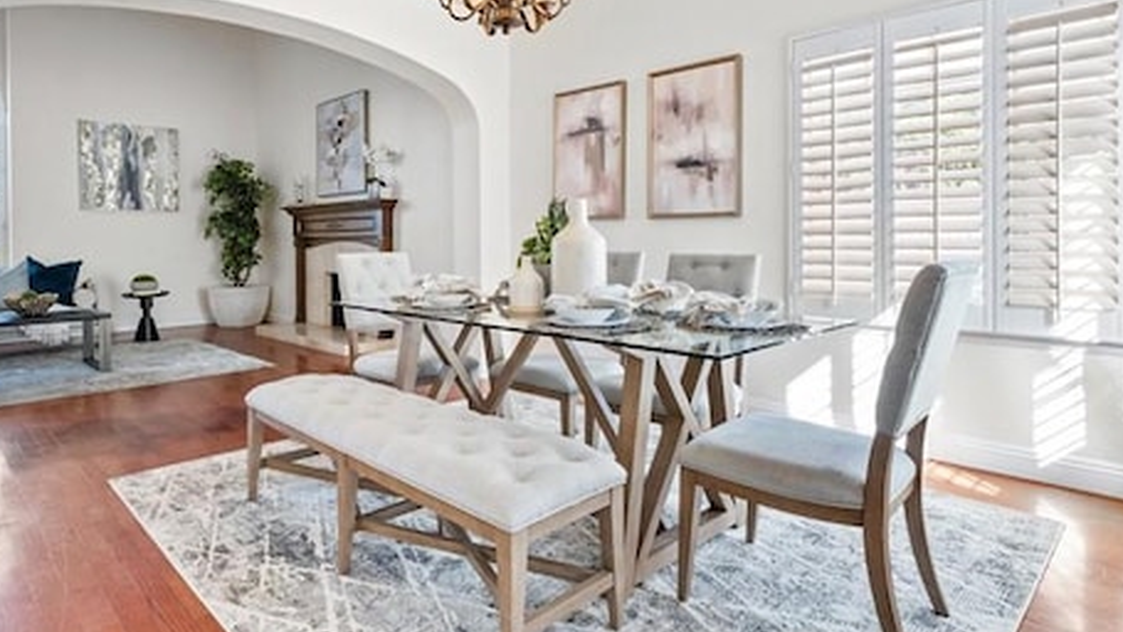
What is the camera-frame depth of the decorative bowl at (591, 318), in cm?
209.5
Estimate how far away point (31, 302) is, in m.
4.883
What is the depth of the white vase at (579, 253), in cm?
243.0
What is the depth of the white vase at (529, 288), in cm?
244.1
